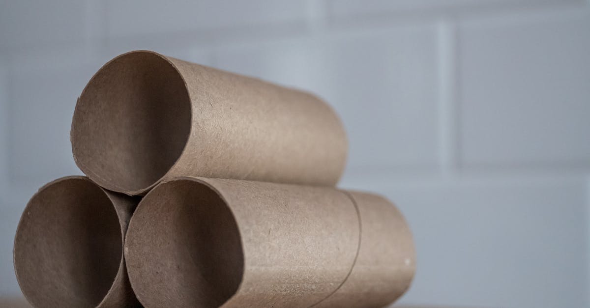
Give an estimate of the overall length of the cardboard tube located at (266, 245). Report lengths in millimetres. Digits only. 93
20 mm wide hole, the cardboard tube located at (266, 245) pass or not No
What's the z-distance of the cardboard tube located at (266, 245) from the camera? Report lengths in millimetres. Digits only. 344
